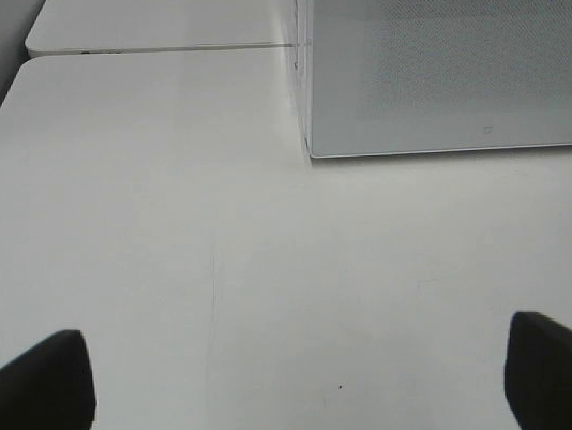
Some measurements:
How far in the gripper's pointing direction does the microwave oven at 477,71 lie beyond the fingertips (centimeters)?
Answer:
38.5
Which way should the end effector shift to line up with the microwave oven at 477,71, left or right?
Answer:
right
